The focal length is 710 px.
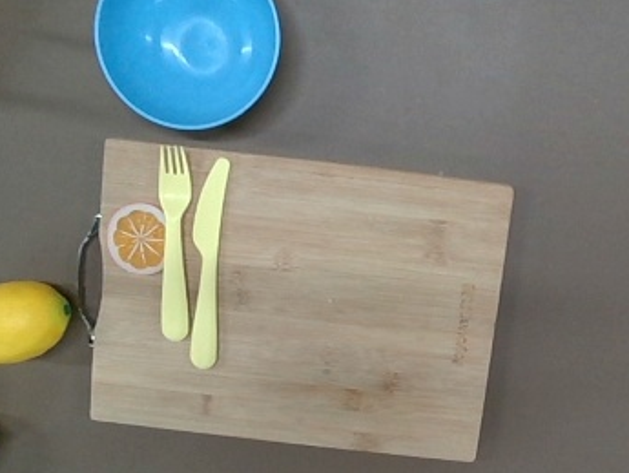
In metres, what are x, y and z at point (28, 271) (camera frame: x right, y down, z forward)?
(-0.235, 0.029, 0.619)

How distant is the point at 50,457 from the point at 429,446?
0.328m

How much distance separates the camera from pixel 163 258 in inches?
23.12

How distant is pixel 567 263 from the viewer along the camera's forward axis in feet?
1.870

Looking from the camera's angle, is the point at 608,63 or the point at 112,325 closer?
the point at 608,63

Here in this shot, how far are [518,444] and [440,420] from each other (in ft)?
0.248

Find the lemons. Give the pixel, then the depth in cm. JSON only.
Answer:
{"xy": [11, 320], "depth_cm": 57.2}

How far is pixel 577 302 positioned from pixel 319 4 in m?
0.322

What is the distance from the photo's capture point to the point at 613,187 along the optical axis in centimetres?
55.8

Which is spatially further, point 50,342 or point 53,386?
point 53,386

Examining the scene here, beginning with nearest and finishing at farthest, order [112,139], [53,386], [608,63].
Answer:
[608,63] < [112,139] < [53,386]

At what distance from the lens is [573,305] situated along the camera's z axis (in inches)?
22.60

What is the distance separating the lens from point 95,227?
606 millimetres

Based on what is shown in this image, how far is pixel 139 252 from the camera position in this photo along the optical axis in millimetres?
591

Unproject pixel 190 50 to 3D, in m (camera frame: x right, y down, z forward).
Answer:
(-0.095, -0.145, 0.569)

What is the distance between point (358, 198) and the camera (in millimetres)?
566

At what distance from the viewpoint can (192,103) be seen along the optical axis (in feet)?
1.848

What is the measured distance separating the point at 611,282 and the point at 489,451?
0.592 feet
